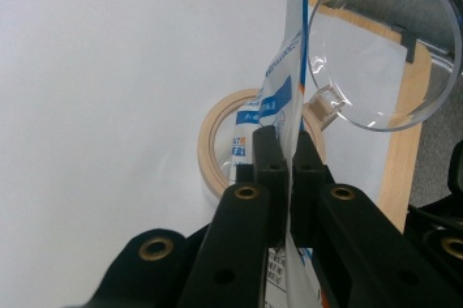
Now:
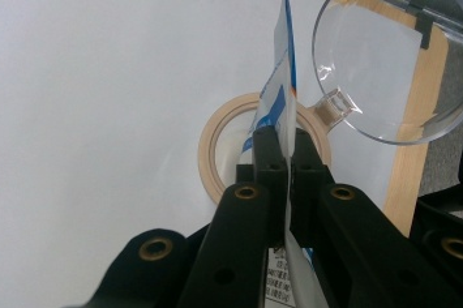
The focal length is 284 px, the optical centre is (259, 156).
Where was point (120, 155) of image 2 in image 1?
[119, 156]
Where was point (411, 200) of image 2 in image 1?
[402, 205]
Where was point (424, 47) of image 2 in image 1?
[409, 61]
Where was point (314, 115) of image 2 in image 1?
[310, 112]
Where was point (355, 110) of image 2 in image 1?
[346, 103]
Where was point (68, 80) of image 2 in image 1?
[71, 83]
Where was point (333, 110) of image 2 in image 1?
[326, 105]
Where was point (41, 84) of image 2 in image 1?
[44, 87]
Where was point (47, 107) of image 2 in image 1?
[49, 109]
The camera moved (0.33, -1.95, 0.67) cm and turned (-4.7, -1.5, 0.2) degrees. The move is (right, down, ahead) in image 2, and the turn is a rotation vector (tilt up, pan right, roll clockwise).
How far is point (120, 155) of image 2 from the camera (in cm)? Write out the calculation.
Same point in image 1: (119, 156)
Lens distortion: small
Without the rotation = (119, 156) rotated by (4.7, 1.5, -0.2) degrees = (128, 133)
Shift in y = 133 - 155 = -22 px
Pixels from centre = 133 - 156 = -23 px
Depth = (focal length × move down - pixels from centre × move ahead) / shift = (284 × (-1.95) - (-23) × 0.67) / (-22) = (-553.8 - (-15.41)) / (-22) = -538.39 / (-22) = 24.5 cm
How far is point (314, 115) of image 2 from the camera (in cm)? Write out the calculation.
Same point in image 1: (310, 112)
Lens distortion: small
Without the rotation = (310, 112) rotated by (4.7, 1.5, -0.2) degrees = (318, 87)
Shift in y = 87 - 115 = -28 px
Pixels from centre = 87 - 156 = -69 px
Depth = (focal length × move down - pixels from centre × move ahead) / shift = (284 × (-1.95) - (-69) × 0.67) / (-28) = (-553.8 - (-46.23)) / (-28) = -507.57 / (-28) = 18.1 cm
